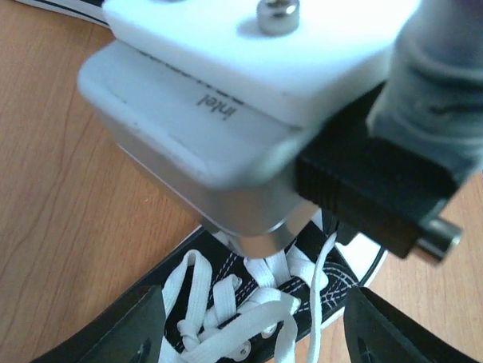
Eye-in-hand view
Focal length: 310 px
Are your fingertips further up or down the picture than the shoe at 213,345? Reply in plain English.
In the picture, the fingertips appear further up.
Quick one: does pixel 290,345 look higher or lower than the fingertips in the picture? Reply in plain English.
Pixel 290,345 is lower in the picture.
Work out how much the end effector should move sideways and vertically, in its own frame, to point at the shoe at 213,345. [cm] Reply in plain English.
The alignment correction needed for the shoe at 213,345 in the tool frame is 1.6 cm left and 3.4 cm down.
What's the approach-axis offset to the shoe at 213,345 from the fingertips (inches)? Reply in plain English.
The shoe at 213,345 lies ahead of the gripper tips, along the gripper axis, by 0.5 in.
